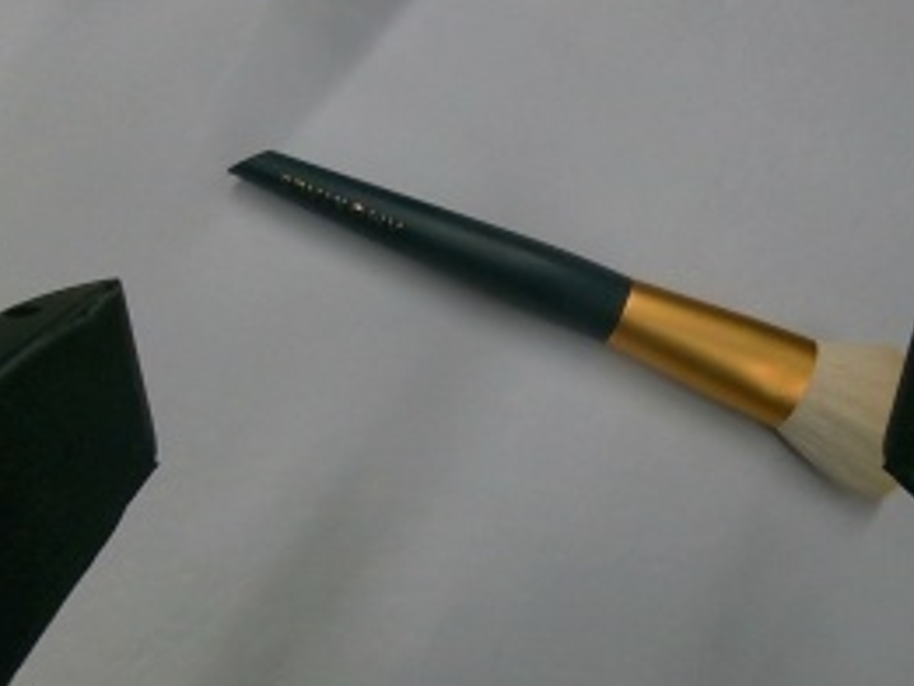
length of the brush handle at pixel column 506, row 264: 9.3 cm
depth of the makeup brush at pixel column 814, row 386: 17.4 cm
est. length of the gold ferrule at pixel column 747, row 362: 4.5 cm
